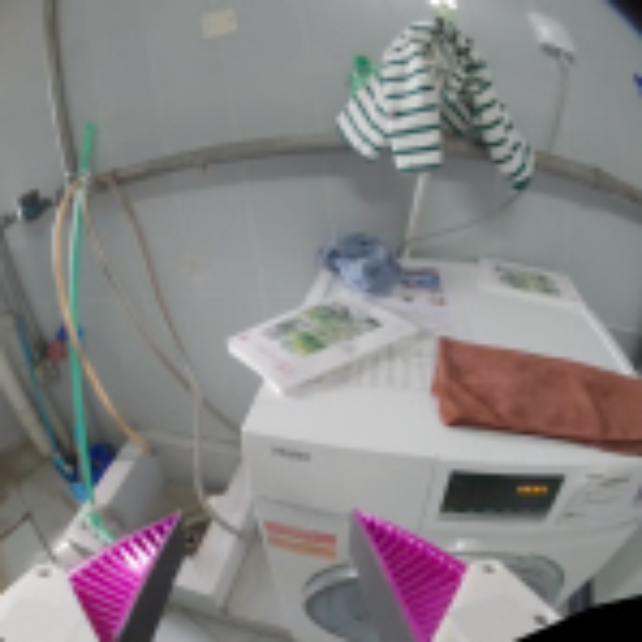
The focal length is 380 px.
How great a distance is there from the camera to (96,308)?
1.131 m

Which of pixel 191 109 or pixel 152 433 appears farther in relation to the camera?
pixel 152 433

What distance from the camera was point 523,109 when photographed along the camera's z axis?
2.083 ft

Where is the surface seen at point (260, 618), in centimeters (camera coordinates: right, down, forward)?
(-13.3, 80.6, 78.6)

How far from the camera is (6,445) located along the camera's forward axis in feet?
5.127

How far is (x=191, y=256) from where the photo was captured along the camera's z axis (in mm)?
990

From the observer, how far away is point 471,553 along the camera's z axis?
0.367 meters

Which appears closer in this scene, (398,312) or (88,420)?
(398,312)

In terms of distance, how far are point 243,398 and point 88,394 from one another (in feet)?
2.412

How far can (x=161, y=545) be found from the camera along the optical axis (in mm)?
108

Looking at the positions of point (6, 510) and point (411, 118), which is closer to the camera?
point (411, 118)

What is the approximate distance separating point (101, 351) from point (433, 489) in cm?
127.1

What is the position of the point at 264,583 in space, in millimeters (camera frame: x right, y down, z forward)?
(-137, 754, 891)

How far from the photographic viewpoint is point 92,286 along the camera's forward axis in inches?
43.03

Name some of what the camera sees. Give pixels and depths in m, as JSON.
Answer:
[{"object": "towel", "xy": [553, 398], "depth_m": 0.378}, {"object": "white table", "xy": [424, 445], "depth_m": 0.349}]

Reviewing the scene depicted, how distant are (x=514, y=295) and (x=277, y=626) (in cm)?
100.1

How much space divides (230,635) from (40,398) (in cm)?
132.7

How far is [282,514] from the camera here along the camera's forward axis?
41.9 cm
